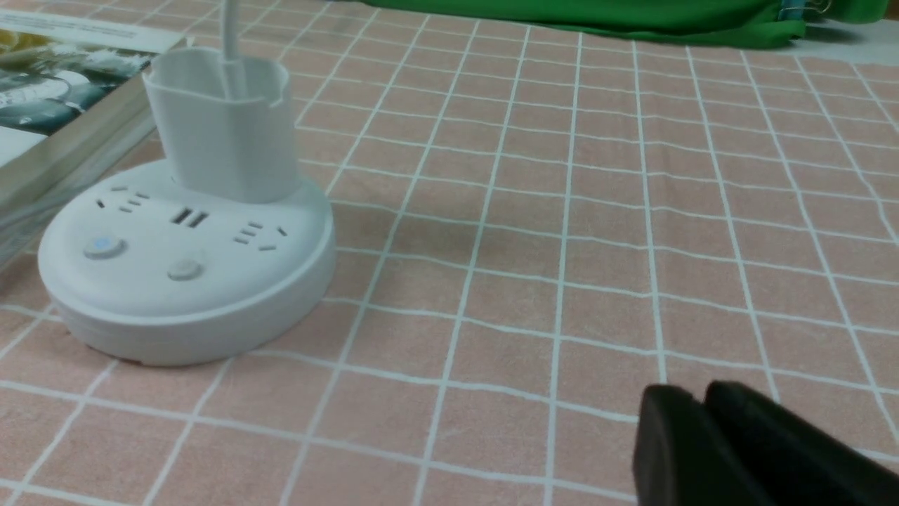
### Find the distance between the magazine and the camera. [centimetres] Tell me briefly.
Around 38.5 centimeters.

